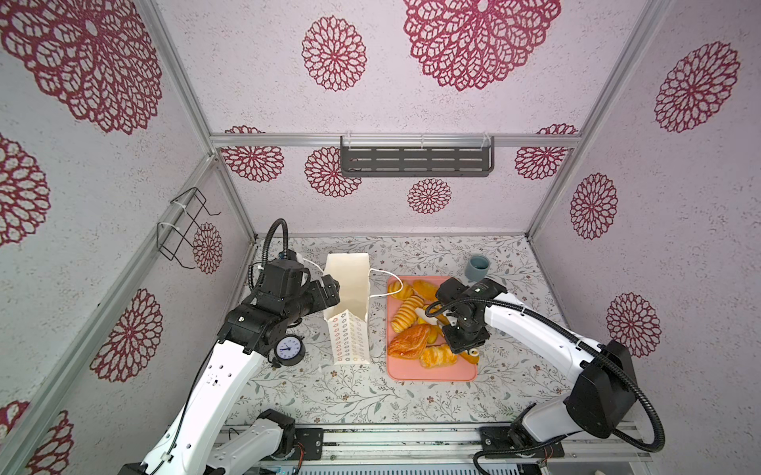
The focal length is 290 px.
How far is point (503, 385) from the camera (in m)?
0.854
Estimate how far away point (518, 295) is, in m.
1.054
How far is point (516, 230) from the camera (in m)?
1.276
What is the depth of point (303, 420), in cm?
79.6
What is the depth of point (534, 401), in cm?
82.4
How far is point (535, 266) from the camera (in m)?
1.140
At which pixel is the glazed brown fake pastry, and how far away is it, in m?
(410, 343), 0.856 m
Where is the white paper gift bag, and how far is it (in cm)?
(347, 317), 72.4 cm
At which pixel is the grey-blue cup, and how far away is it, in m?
(476, 270), 1.048 m
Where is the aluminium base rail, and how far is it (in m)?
(457, 445), 0.769 m
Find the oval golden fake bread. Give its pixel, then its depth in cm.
(420, 286), 102.1 cm
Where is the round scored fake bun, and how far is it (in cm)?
(404, 290), 101.4 cm
